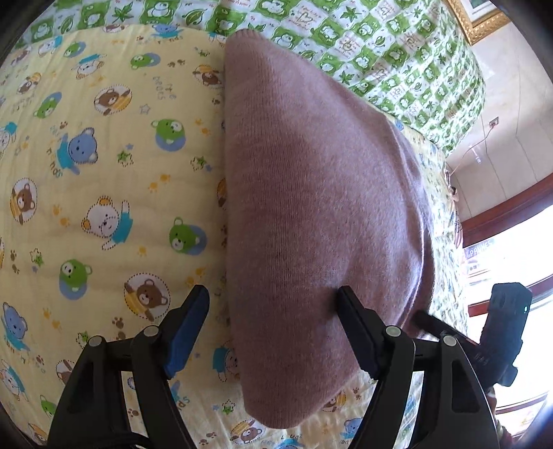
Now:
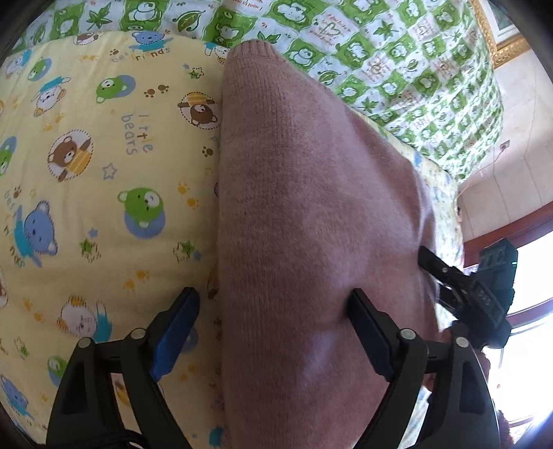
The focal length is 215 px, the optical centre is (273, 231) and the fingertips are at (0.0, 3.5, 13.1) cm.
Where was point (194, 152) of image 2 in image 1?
[206, 100]
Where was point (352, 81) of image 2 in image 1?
[328, 58]
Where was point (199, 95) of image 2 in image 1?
[207, 67]
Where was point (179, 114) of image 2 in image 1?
[194, 78]
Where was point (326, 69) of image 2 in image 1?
[305, 49]
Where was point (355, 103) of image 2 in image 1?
[333, 76]
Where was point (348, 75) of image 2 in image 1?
[324, 53]
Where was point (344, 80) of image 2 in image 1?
[321, 57]
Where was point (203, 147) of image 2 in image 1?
[212, 99]
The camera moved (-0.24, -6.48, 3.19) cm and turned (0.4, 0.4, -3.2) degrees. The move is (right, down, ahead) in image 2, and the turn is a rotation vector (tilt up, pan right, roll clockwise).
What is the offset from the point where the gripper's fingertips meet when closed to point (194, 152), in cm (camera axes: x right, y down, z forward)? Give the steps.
Match in image 1: (206, 100)
Lens distortion: too large to triangulate
Estimated depth ~ 12.2 cm
Right of the camera ~ -5.0 cm
Down from the camera ~ -5.0 cm
From the fingertips = (right, down, depth) - fingertips = (-5.0, -5.0, 12.2) - (0.0, 3.5, 13.1) = (-5.0, -8.5, -0.9) cm
Between the fingers? no
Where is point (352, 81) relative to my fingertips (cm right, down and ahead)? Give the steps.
Match in image 1: (328, 58)
Lens distortion: too large to triangulate
Estimated depth ~ 19.5 cm
Right of the camera ~ 9.3 cm
Down from the camera ~ -17.7 cm
From the fingertips = (right, down, depth) - fingertips = (9.3, -17.7, 19.5) - (0.0, 3.5, 13.1) = (9.3, -21.2, 6.4) cm
Between the fingers? no
